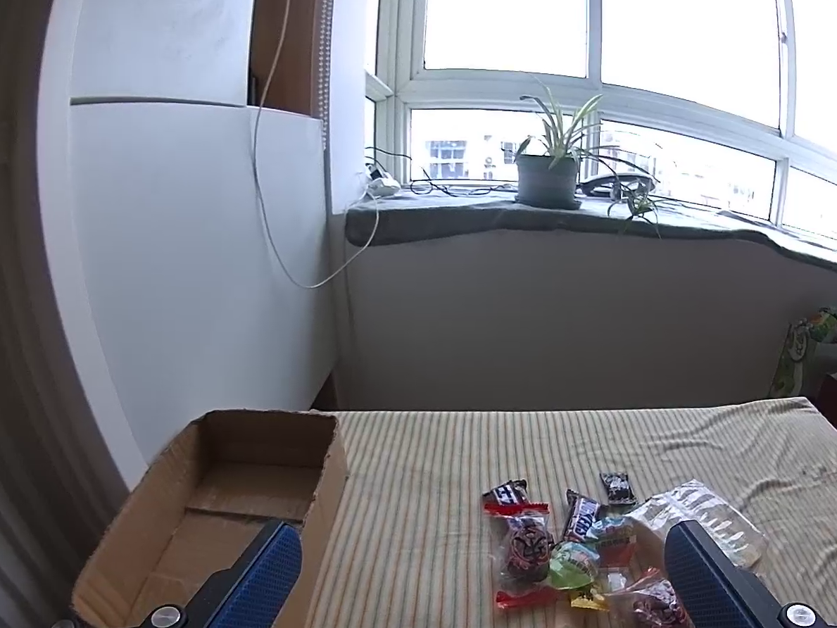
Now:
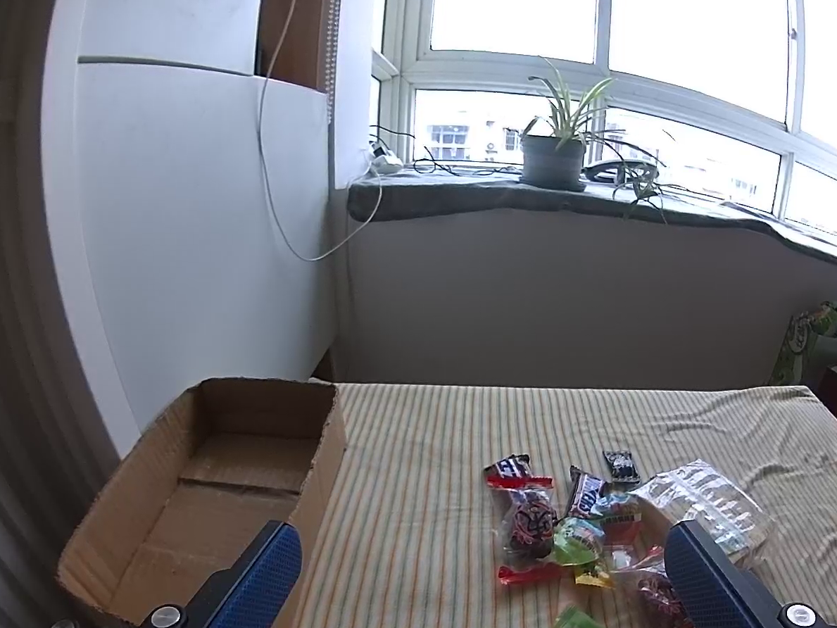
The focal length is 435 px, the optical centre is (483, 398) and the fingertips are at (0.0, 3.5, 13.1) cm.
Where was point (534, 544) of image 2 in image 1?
[531, 568]
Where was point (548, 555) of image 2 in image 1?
[544, 579]
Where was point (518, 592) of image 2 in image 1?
[515, 615]
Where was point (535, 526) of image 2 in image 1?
[531, 551]
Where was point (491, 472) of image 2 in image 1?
[489, 498]
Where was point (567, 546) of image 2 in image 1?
[563, 570]
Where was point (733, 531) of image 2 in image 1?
[726, 550]
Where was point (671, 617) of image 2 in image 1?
out of view
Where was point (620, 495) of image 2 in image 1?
[616, 517]
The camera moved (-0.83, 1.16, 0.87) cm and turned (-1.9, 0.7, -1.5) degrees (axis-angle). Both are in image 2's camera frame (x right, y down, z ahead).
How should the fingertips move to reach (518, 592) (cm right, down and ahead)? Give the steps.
Same point in image 1: (515, 615)
Lens distortion: significant, but it mostly cancels in the depth
Without the rotation = (515, 615) rotated by (1.9, -0.7, 1.5) degrees = (504, 598)
Shift in x = 504 − 518 = -14 px
Pixels from centre = 504 − 483 = 21 px
Depth = (focal length × move right − pixels from centre × move ahead) / shift = (435 × (-0.83) − 21 × 0.87) / (-14) = (-361.05 − 18.27) / (-14) = -379.32 / (-14) = 27.1 cm
Right of the camera ≈ 2.4 cm
Down from the camera ≈ 13.0 cm
From the fingertips = (right, down, depth) − fingertips = (2.4, 13.0, 27.1) − (0.0, 3.5, 13.1) = (2.4, 9.5, 14.0) cm
Between the fingers? no
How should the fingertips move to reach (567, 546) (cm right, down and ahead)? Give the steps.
Same point in image 1: (563, 570)
Lens distortion: too large to triangulate
Estimated depth ≈ 28.8 cm
Right of the camera ≈ 5.9 cm
Down from the camera ≈ 10.4 cm
From the fingertips = (right, down, depth) − fingertips = (5.9, 10.4, 28.8) − (0.0, 3.5, 13.1) = (5.9, 6.9, 15.7) cm
Between the fingers? no
